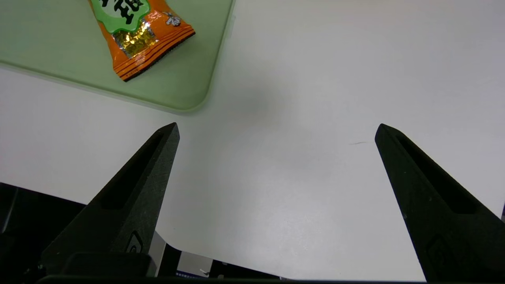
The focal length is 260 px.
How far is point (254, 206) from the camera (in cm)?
32.3
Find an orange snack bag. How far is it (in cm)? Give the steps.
Location: (144, 30)
Edges: (106, 40), (176, 15)
Apparent size = sqrt((176 - 106)**2 + (40 - 15)**2) = 74 px
True size ~ 8.7 cm
Distance from the camera = focal length * true size / apparent size = 260 * 8.7 / 74 = 30.6 cm
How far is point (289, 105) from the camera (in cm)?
32.8
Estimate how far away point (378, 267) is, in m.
0.321
